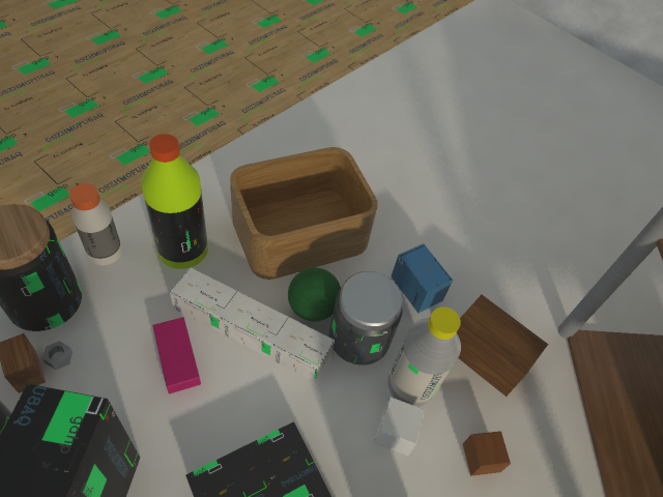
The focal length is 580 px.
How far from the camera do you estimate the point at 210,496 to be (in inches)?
22.50

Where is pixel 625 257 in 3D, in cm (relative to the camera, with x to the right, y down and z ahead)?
(32.1, 1.0, 61.6)

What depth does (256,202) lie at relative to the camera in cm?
82.1

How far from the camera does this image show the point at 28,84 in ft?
6.019

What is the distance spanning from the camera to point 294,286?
697mm

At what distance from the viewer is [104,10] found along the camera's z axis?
209.8cm

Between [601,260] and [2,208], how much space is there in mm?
777

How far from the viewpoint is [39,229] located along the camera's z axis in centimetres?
60.4

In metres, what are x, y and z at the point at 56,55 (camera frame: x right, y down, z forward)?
(-0.897, -0.632, 1.929)

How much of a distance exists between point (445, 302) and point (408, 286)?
61 millimetres

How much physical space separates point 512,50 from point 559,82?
11.9cm

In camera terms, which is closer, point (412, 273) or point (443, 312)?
point (443, 312)

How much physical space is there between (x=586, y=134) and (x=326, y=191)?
49.9 cm

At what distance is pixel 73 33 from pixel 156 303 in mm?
1646

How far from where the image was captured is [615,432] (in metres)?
0.675

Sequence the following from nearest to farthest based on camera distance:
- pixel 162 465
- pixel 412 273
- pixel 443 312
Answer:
pixel 443 312 → pixel 162 465 → pixel 412 273

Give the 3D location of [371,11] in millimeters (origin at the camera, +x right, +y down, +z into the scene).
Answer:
(160, -939, 2284)

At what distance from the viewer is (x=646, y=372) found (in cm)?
72.7

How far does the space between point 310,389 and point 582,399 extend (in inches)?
13.30

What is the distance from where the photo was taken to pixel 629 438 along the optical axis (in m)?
0.672

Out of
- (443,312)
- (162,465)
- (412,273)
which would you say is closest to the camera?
(443,312)
